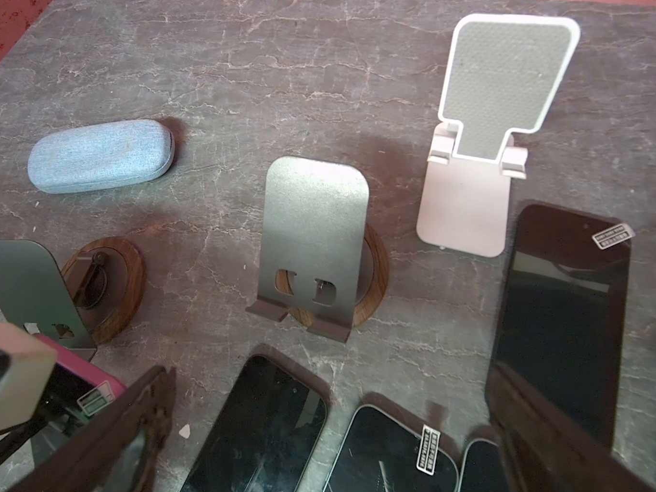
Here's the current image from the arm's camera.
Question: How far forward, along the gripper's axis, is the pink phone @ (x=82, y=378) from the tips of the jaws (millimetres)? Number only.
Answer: 46

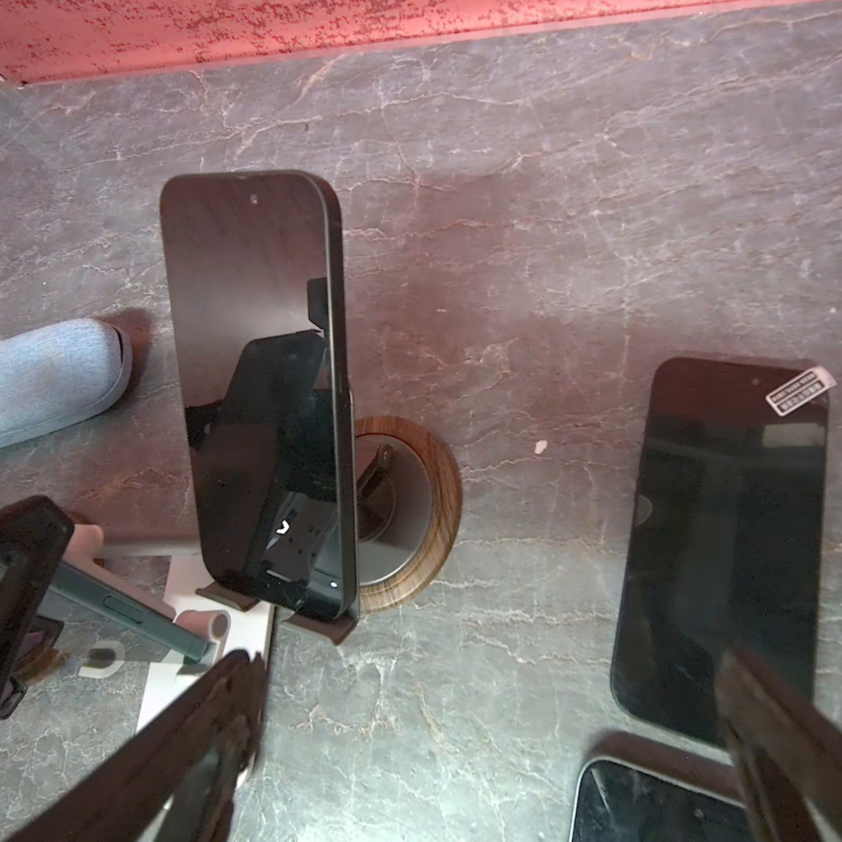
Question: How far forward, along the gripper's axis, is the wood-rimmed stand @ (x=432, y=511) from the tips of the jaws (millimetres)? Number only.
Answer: 125

